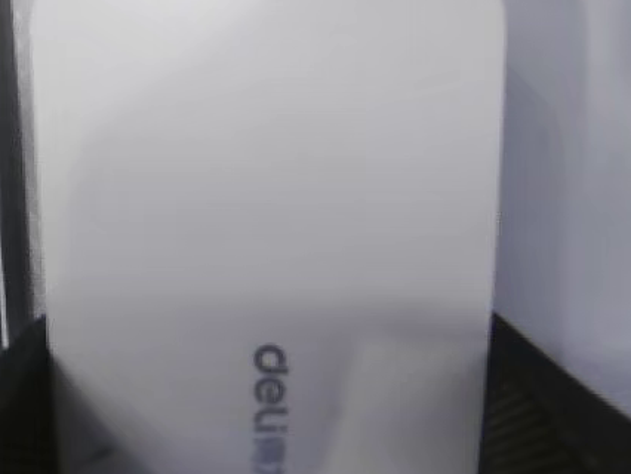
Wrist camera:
Operator: Estimate depth: the point at (114,443).
A: 5cm
B: 2cm
C: 10cm
Robot: C
Operator: What's the depth to the point at (579,39)?
A: 27cm
B: 13cm
Robot: B
Operator: What's the camera's distance to the point at (101,365)?
A: 10cm
B: 7cm
Robot: A
Operator: i need the depth for the eraser at pixel (268,196)
A: 19cm
B: 9cm
Robot: B
Operator: The point at (430,159) — depth?
A: 3cm
B: 9cm
C: 6cm
D: 2cm
Robot: B
